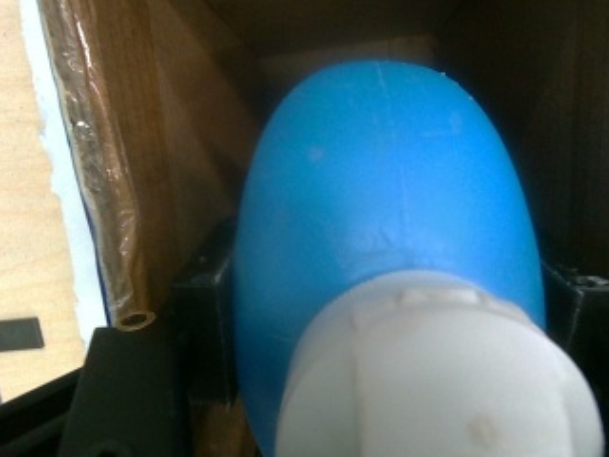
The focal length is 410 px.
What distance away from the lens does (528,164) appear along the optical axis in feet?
0.374

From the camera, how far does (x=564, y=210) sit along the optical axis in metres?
0.084

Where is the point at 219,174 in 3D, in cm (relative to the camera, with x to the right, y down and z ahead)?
(-2.5, -1.6, 12.8)

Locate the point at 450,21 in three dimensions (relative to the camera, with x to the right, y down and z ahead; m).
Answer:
(0.067, -0.094, 0.184)

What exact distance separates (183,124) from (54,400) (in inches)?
2.54

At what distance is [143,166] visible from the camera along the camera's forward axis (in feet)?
0.271

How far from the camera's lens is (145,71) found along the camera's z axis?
8.6cm

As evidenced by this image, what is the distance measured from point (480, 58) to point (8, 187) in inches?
10.78

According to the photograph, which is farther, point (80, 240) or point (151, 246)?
point (80, 240)

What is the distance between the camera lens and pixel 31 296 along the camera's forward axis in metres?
0.276

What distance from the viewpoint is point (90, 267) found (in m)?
0.255

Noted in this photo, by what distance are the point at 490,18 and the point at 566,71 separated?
0.057m

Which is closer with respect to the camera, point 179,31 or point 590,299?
point 590,299

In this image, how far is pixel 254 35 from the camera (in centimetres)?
16.5

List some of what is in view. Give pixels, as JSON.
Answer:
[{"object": "blue bottle", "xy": [387, 219]}]

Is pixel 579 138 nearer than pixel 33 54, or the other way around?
pixel 579 138

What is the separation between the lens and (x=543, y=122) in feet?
0.340

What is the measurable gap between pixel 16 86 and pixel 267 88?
0.154m
